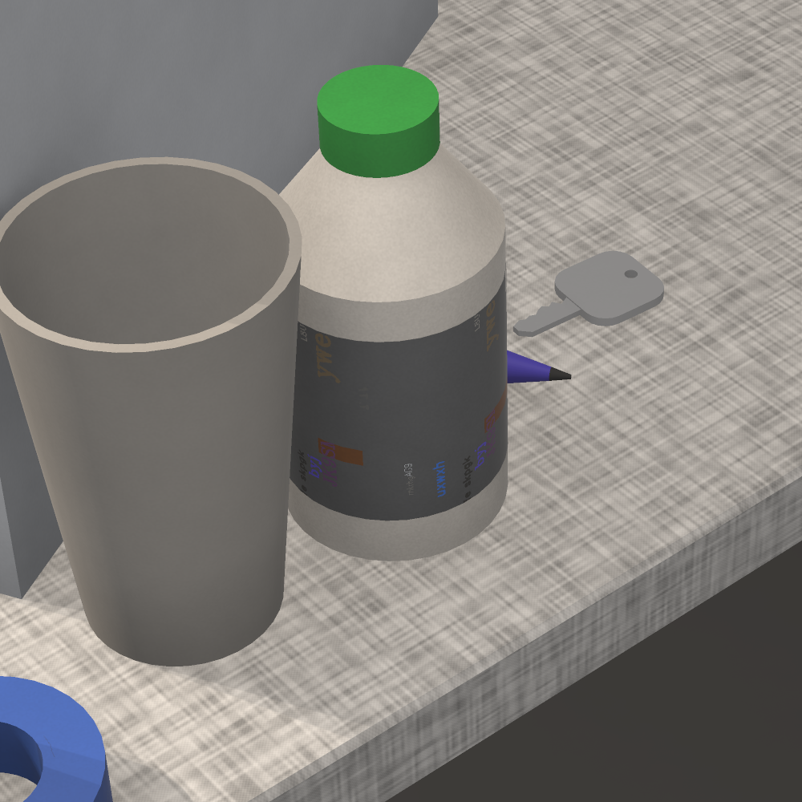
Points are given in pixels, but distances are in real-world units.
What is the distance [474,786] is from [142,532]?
98.0cm

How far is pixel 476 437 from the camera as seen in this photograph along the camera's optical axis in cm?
70.5

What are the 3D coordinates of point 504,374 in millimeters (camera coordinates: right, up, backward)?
(27, 7, -709)

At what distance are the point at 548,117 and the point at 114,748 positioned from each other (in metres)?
0.295

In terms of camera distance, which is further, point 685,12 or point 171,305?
point 685,12

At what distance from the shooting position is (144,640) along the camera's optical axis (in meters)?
0.689

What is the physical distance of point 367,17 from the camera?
33.83 inches

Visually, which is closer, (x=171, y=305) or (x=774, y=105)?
(x=171, y=305)

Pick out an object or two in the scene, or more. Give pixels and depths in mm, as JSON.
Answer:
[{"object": "bottle", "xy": [396, 329], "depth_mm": 669}, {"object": "key", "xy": [597, 293], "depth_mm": 800}]

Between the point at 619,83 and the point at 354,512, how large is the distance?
0.779 ft

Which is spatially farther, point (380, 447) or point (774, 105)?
point (774, 105)

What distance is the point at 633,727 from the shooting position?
164.2cm

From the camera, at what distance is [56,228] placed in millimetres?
665

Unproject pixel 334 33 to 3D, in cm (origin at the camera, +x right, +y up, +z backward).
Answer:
(-2.1, 11.4, -83.5)

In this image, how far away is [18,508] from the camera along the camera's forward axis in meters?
0.701

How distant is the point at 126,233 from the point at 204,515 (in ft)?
0.249

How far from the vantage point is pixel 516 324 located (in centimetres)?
79.2

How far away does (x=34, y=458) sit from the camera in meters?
0.703
